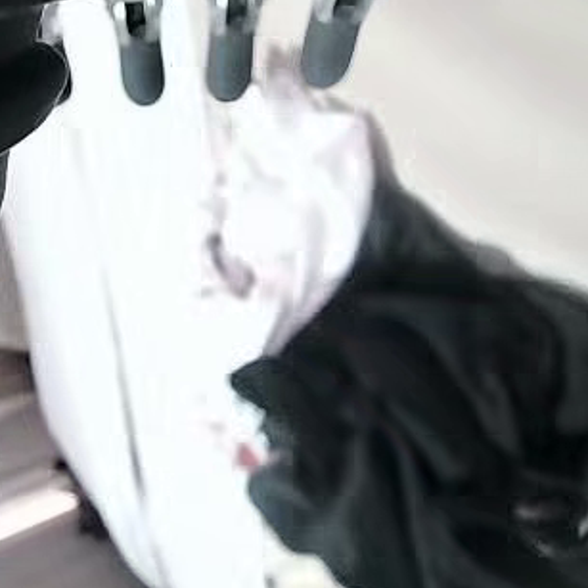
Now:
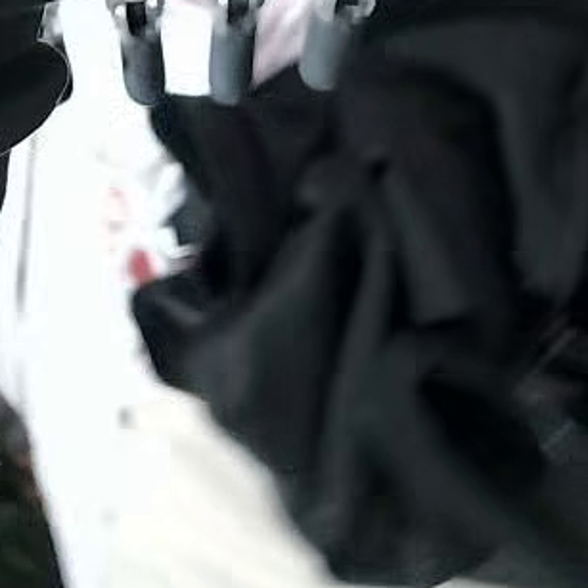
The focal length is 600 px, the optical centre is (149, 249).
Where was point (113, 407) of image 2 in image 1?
[258, 572]
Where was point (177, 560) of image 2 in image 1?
out of view
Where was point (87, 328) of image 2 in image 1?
[209, 508]
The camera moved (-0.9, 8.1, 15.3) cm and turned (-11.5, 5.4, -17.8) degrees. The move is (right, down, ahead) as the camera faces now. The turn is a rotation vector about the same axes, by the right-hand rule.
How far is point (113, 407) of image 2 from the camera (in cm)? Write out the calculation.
Same point in image 1: (258, 572)
Lens distortion: small
With the camera's turn undone = (258, 572) rotated by (11.5, -5.4, 17.8) degrees = (118, 438)
Shift in y = 438 − 407 = 31 px
Pixels from centre = 438 − 249 = 189 px
Depth = (focal length × move down − pixels from centre × move ahead) ÷ shift = (600 × 8.1 − 189 × 15.3) ÷ 31 = (4860 − 2891.7) ÷ 31 = 1968.3 ÷ 31 = 63.5 cm
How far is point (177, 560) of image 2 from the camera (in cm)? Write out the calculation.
Same point in image 1: out of view, so can't triangulate
Estimated depth ≈ 53.7 cm
